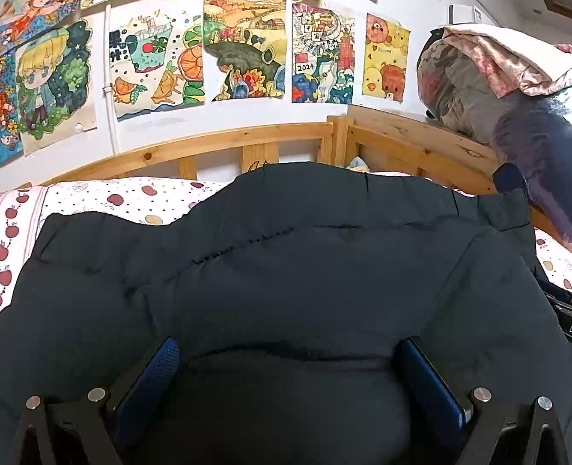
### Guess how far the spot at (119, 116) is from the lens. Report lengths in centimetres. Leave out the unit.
56.7

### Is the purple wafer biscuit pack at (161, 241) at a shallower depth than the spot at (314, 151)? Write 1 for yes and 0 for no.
No purple wafer biscuit pack visible

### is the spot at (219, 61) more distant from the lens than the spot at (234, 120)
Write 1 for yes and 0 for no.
0

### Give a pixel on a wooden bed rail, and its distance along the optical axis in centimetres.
(216, 145), 69.8 centimetres

